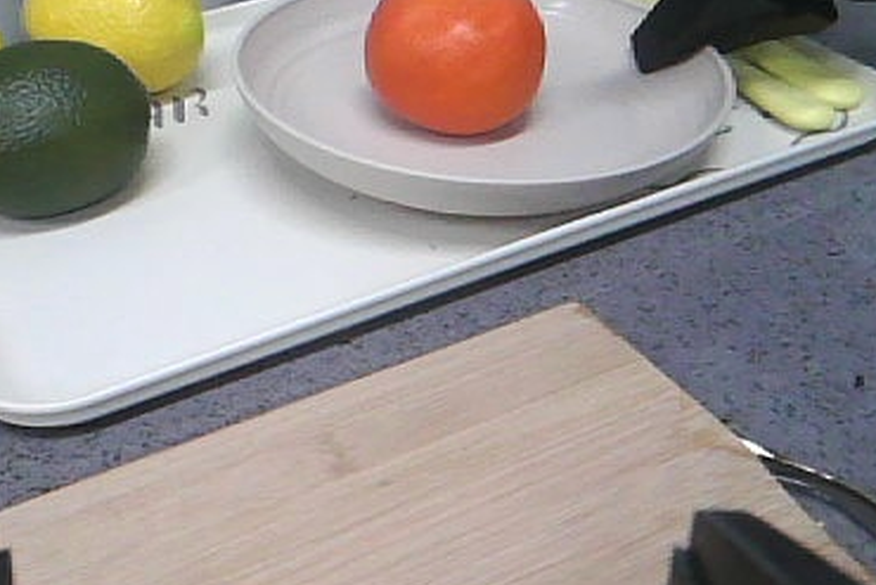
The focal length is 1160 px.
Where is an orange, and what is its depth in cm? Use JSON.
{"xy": [453, 34], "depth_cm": 43.5}
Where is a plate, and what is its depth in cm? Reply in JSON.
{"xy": [609, 133], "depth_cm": 47.6}
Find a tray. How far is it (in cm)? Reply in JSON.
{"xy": [235, 259], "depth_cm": 42.5}
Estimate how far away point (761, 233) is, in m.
0.42
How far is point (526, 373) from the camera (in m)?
0.34
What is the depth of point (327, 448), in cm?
32.2
